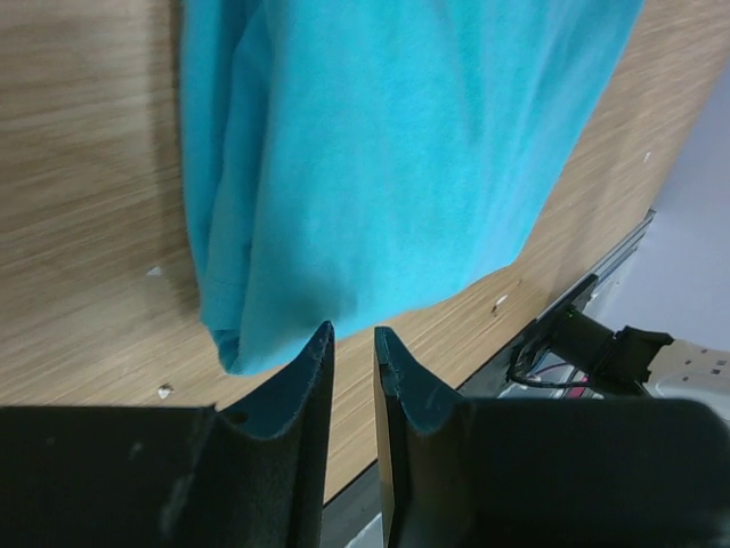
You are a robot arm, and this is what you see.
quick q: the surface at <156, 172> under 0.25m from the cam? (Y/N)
Y.

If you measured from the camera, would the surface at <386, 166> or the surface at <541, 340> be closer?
The surface at <386, 166>.

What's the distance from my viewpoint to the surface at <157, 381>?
0.162m.

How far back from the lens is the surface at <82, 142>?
0.108m.

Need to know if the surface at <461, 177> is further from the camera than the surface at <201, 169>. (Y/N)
Y.

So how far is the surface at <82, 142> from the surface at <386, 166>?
0.081m.

